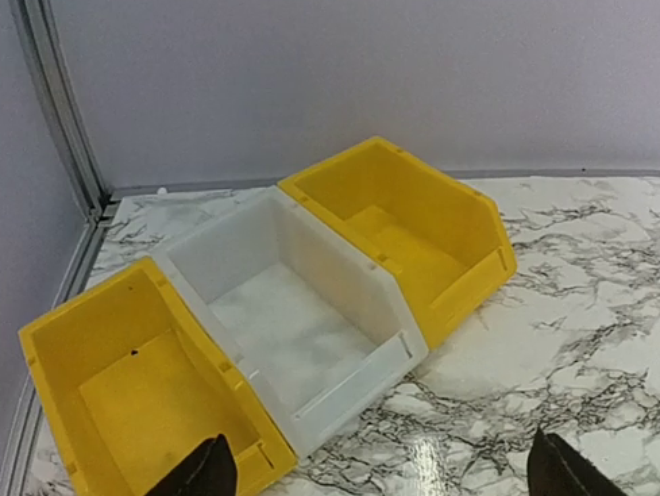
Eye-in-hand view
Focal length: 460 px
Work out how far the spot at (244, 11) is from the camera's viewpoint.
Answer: 15.9 in
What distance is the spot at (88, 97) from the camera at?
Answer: 18.1 in
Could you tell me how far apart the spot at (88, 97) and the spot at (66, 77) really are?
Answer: 1.4 in
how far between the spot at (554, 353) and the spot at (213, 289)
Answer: 11.6 in
